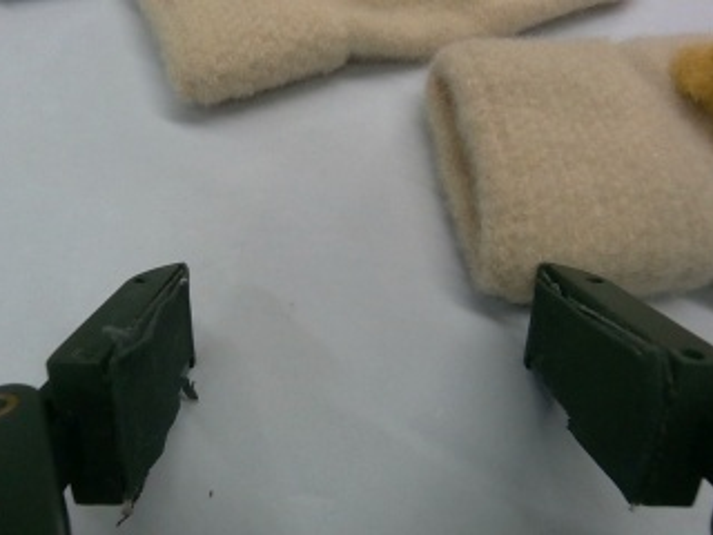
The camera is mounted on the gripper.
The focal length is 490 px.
Input: the beige glove at (584, 190) or the surface at (121, 453) nearer to camera
Output: The surface at (121, 453)
Input: checking depth order, the surface at (529, 264) or the surface at (237, 25) nearer the camera?
Output: The surface at (529, 264)
Input: Camera distance of the surface at (179, 224)? A rough figure will do.
Output: About 12 cm
Input: Tell me the distance from the viewpoint to the surface at (281, 141). A rough figure will do.
Output: About 13 cm
Input: Give the 3D distance separating the surface at (121, 453) and the beige glove at (584, 190). A rough figure will do.
Output: About 10 cm
Input: How far is the surface at (170, 302) from me, looking through this camera? A rough figure will do.
Output: About 8 cm
Input: How long would a straight line from the surface at (281, 141) to the surface at (529, 264) be? A rough figure will do.
Output: About 7 cm
